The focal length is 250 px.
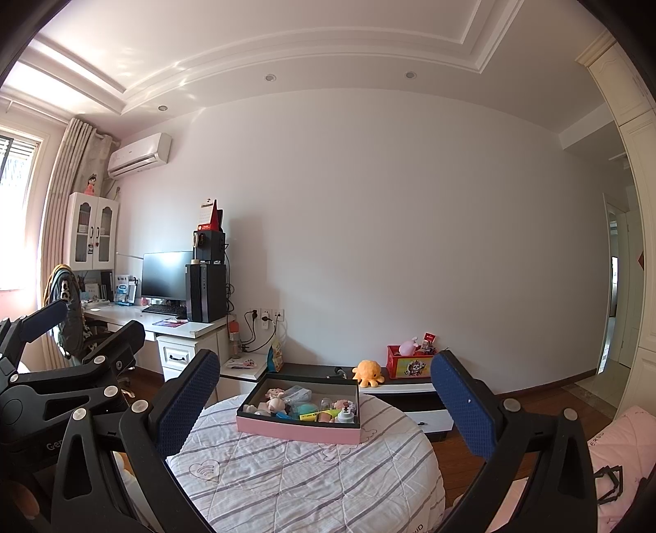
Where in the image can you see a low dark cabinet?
(319,372)

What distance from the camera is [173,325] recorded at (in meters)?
1.307

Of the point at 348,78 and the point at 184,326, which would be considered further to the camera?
the point at 348,78

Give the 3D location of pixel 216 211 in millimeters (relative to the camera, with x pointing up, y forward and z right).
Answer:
(460, 1526, -709)

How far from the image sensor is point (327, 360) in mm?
1708

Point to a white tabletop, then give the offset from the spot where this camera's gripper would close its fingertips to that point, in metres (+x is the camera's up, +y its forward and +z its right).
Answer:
[180,325], offset (-0.230, 1.200, -0.857)

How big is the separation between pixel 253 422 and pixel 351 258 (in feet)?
4.358

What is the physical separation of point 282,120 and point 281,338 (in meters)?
1.677

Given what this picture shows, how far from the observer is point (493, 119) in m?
1.524

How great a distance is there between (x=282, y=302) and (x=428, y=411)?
119.3 cm

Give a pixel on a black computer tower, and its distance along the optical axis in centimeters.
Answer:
(206, 292), 142.7 centimeters

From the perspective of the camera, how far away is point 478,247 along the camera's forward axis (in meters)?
1.598

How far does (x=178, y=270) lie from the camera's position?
64.23 inches

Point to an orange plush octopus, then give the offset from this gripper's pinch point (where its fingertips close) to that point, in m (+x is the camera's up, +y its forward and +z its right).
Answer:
[367, 372], offset (-0.495, 1.264, 0.256)

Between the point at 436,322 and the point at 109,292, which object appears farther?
the point at 109,292

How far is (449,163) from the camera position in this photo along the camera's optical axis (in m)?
1.601

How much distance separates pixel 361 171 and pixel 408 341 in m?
1.211

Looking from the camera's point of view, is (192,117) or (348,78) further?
(192,117)

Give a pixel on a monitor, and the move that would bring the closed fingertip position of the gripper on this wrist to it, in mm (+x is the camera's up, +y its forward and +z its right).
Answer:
(167,274), offset (84, 1511, -1174)

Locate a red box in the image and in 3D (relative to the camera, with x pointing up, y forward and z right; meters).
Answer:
[408,363], at (-0.511, 1.454, 0.527)

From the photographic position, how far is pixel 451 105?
1.562m

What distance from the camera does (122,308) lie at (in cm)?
165.7

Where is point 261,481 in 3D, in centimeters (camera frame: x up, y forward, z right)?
(-35.8, 33.7, -11.0)
